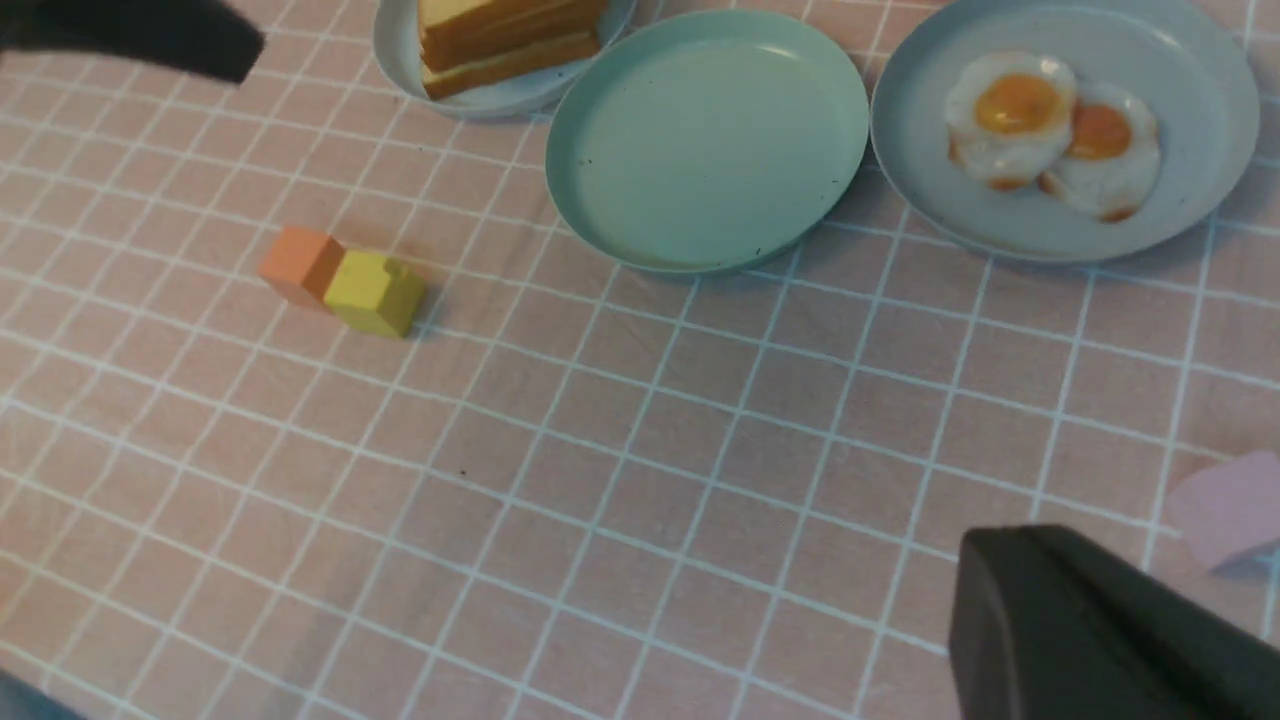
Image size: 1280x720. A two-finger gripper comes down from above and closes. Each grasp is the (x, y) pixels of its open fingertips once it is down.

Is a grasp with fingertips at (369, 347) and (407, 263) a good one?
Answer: Yes

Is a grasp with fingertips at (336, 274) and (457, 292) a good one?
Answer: No

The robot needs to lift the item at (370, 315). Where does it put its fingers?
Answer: [[375, 351], [411, 261]]

